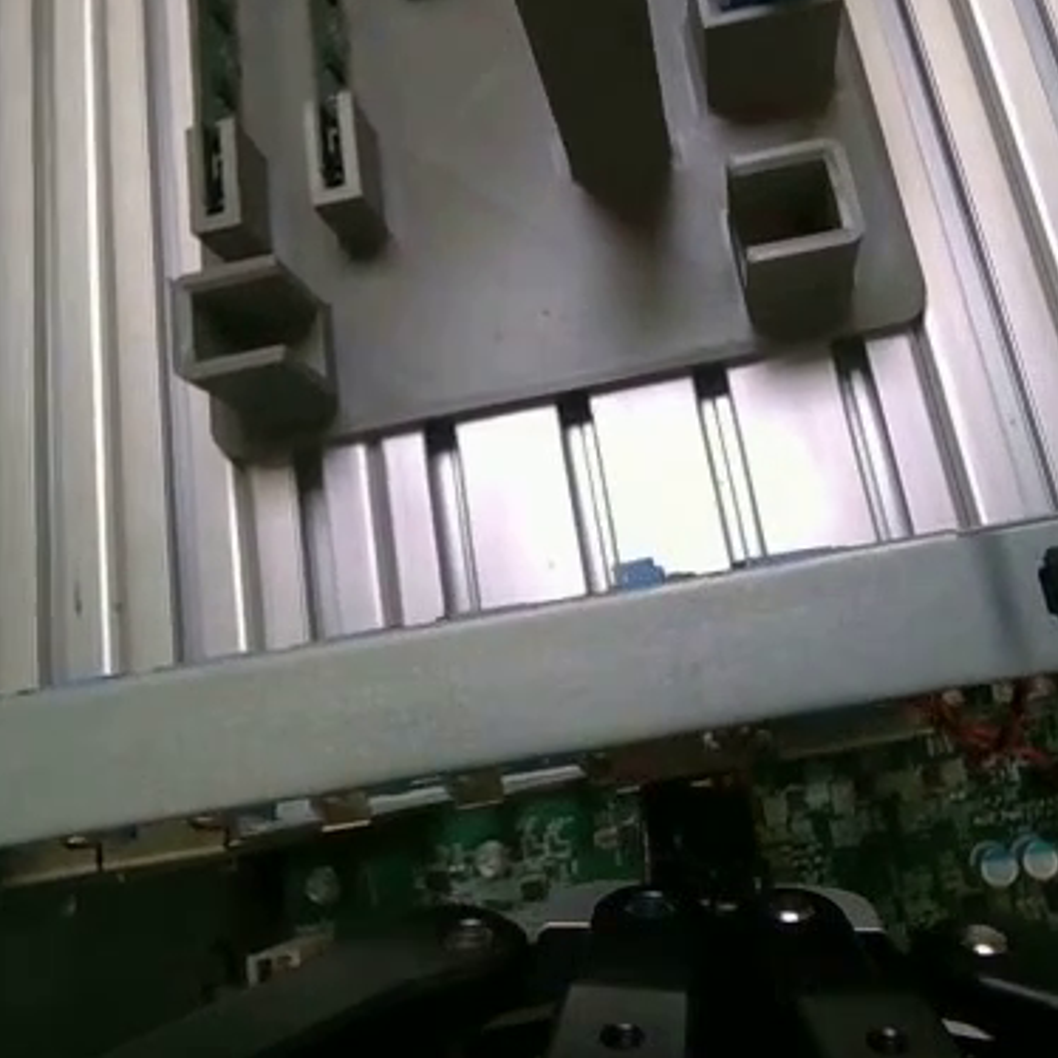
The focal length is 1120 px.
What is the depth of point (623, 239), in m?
0.321
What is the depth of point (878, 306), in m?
0.309
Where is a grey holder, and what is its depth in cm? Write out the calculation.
Location: (796, 213)
Edges: (736, 254), (861, 227)
Span in pixels = sqrt((861 - 736)**2 + (254 - 227)**2) = 128 px
Real span ~ 3.1 cm
Distance from the camera = focal length * real span / span in pixels = 1120 * 3.1 / 128 = 27.1 cm
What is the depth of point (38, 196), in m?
0.358
